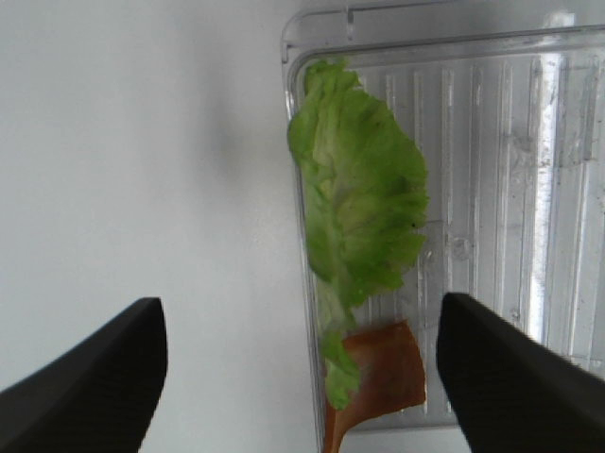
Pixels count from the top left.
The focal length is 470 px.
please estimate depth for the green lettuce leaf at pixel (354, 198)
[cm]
18.6 centimeters.

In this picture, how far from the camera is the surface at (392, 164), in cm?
18.8 centimeters.

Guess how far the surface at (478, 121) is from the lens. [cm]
18.9 centimeters.

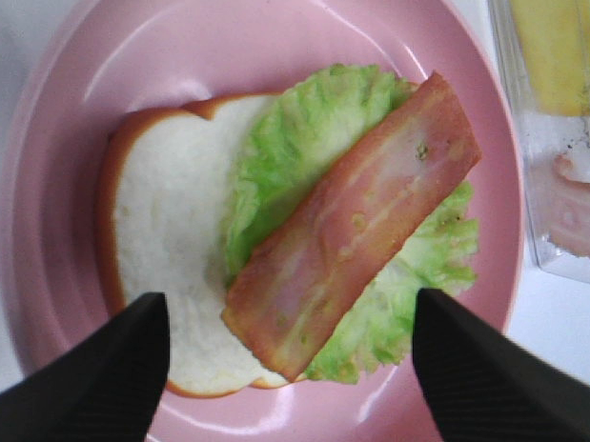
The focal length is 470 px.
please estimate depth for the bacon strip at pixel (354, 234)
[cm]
16.7 centimeters.

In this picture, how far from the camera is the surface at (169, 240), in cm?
14.0 centimeters.

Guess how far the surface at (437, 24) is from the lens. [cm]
18.9 centimeters.

